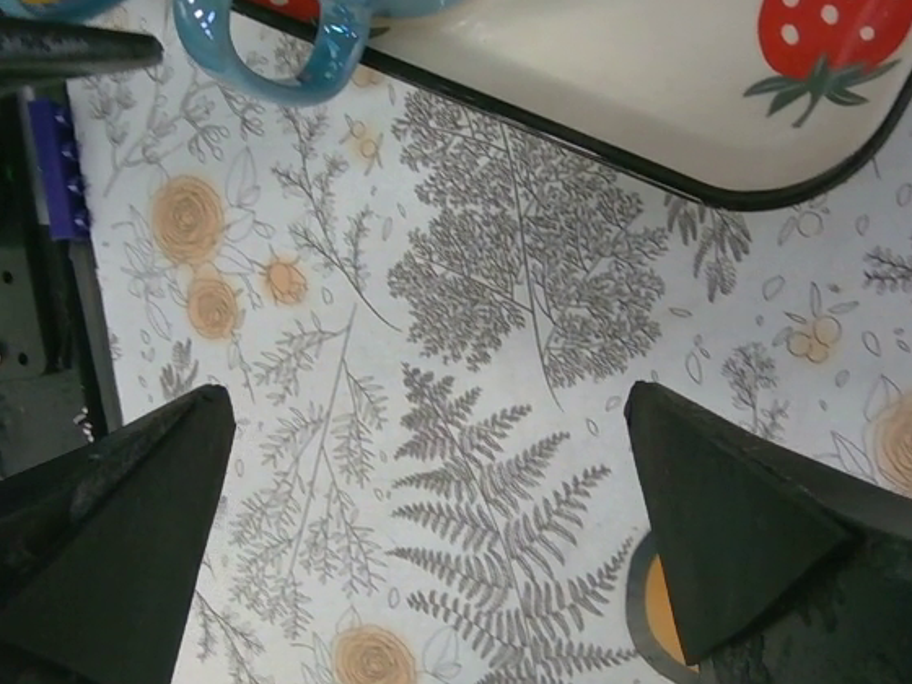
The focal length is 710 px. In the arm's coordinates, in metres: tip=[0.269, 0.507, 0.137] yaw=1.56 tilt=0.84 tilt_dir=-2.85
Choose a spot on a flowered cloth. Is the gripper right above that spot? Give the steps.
Flowered cloth: at (518, 289)
Going straight down, the gripper lands at: (536, 330)
Gap right in the picture ≈ -0.006 m
Gap up in the picture ≈ 0.016 m
Picture right, in the arm's axes = (cos(yaw), sin(yaw)) = (cos(1.56), sin(1.56)) = (0.011, 1.000)
Picture up, in the arm's axes = (-sin(yaw), cos(yaw)) = (-1.000, 0.011)
Move = gap right · picture right + gap up · picture up = -0.006 · (0.011, 1.000) + 0.016 · (-1.000, 0.011) = (-0.016, -0.006) m
New position = tip + move = (0.269, 0.507) + (-0.016, -0.006) = (0.253, 0.501) m
Distance to move = √((-0.016)² + (-0.006)²) = 0.017 m
Lined up (within 0.02 m)? 0.017 < 0.02, so yes
